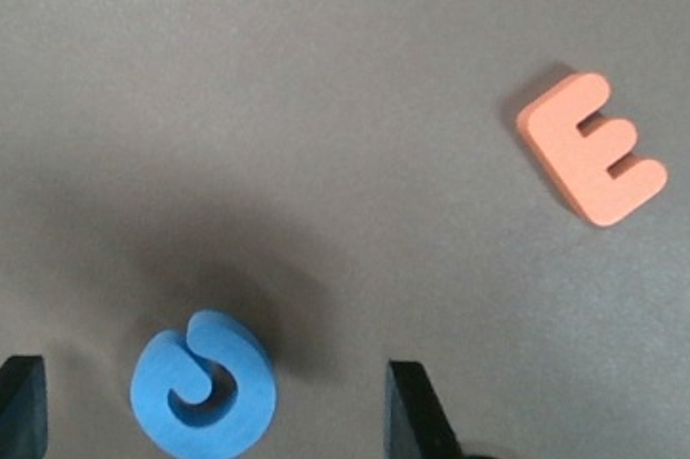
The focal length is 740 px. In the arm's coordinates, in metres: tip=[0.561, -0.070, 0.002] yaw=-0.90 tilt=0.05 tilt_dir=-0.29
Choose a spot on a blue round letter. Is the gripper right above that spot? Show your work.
Blue round letter: pixel (201, 389)
Where the gripper would land: (215, 408)
Gap right in the picture ≈ -0.003 m
Gap up in the picture ≈ 0.004 m
Picture right, in the arm's axes = (cos(yaw), sin(yaw)) = (cos(-0.90), sin(-0.90)) = (0.622, -0.783)
Picture up, in the arm's axes = (-sin(yaw), cos(yaw)) = (0.783, 0.622)
Move = gap right × picture right + gap up × picture up = -0.003 × (0.622, -0.783) + 0.004 × (0.783, 0.622) = (0.001, 0.005) m
Goal = tip + move = (0.561, -0.070) + (0.001, 0.005) = (0.562, -0.065) m
Length of the move = √(0.001² + 0.005²) = 0.005 m
Lined up (within 0.02 m)? 0.005 < 0.02, so yes
